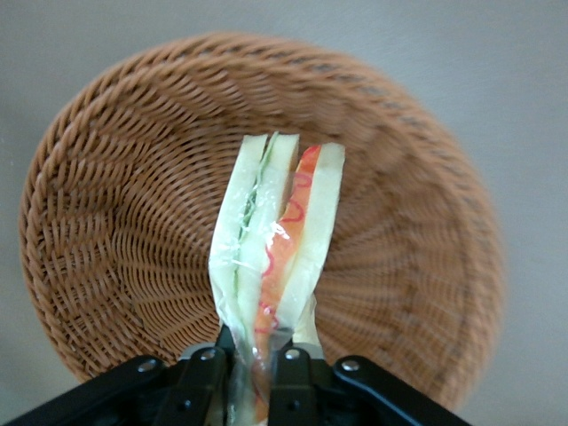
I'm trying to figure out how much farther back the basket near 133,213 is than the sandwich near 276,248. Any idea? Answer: 11.0 cm
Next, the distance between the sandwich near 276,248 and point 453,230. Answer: 10.8 cm
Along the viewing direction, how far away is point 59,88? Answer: 24.0 cm
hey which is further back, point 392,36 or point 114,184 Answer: point 114,184
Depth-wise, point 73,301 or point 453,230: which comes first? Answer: point 453,230
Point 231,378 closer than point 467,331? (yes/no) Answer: yes
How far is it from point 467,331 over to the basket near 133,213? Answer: 22.9 cm
